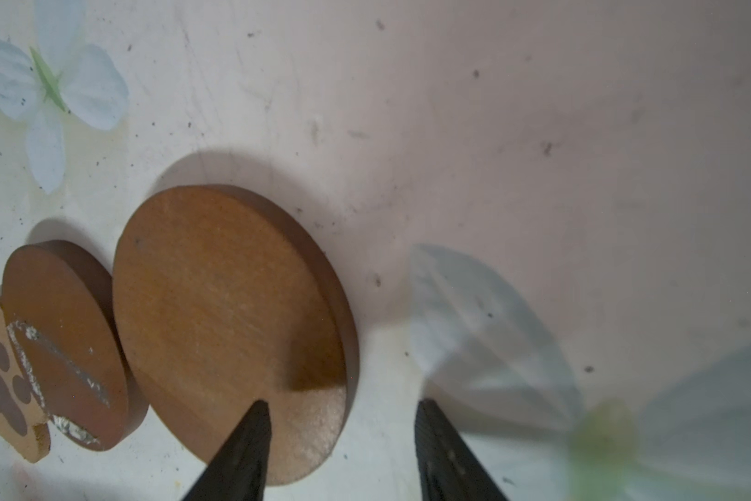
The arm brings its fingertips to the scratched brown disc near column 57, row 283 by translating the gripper 14 cm to the left, 0 cm up and 7 cm forward.
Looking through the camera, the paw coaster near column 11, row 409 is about 22 cm away.
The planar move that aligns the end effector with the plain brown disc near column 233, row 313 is 4 cm to the left and 2 cm up.
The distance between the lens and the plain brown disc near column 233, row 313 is 11 cm.
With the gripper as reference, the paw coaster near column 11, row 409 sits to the left.
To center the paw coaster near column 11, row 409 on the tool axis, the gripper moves 24 cm to the left and 11 cm down.
